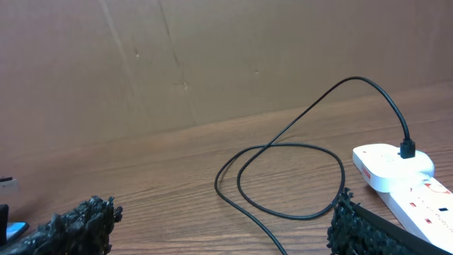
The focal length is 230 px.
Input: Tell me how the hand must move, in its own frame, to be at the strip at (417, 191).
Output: Right by 22.4 cm, down by 10.8 cm, forward by 14.0 cm
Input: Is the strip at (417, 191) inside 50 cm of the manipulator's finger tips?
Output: Yes
